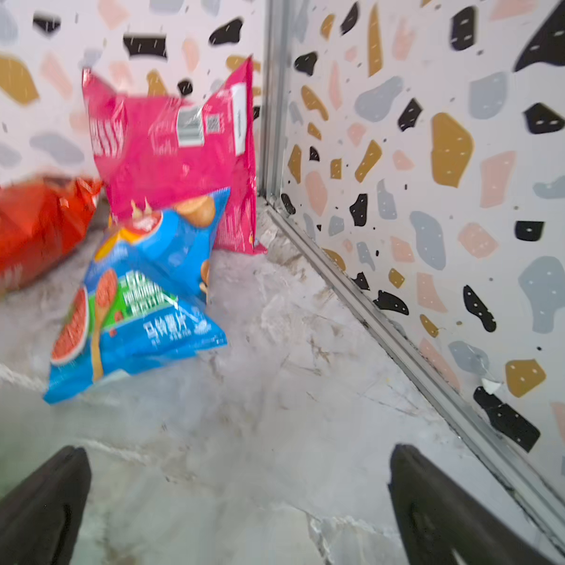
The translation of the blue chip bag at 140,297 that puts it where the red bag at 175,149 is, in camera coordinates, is 0.9 centimeters to the right, 14.7 centimeters up and 9.6 centimeters forward.
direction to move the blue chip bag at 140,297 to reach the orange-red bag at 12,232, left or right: left
